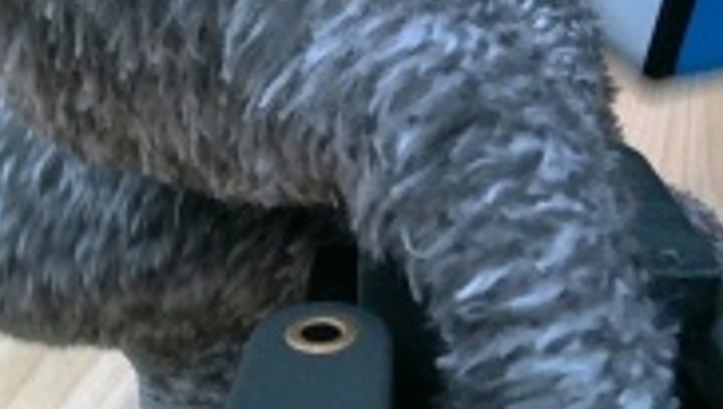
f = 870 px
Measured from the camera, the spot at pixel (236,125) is 8.6cm away.
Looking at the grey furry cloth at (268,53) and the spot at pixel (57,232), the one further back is the spot at pixel (57,232).
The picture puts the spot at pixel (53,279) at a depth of 10.4cm.
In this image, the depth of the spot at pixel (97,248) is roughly 10.4cm.
